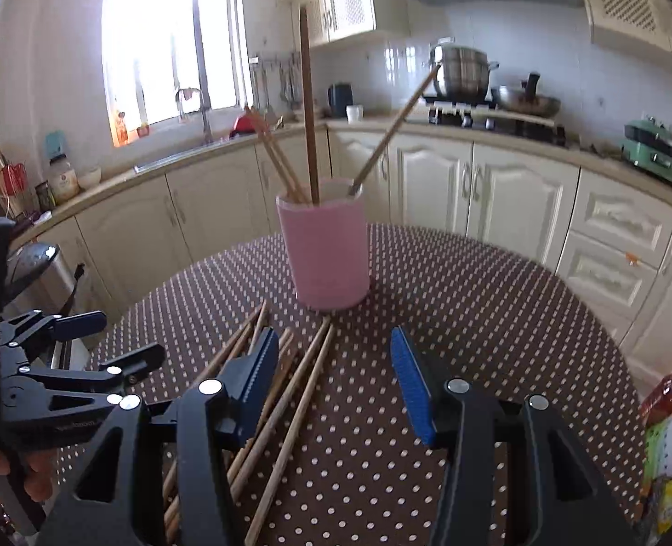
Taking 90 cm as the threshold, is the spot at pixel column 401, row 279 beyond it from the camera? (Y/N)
N.
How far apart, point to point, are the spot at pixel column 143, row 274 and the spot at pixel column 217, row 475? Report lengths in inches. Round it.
55 in.
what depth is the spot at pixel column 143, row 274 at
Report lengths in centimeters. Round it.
112 cm.
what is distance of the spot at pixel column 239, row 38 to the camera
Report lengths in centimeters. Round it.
146 cm.
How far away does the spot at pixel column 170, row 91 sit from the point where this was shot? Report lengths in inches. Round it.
54 in.
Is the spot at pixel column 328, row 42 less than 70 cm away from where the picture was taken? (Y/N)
N.
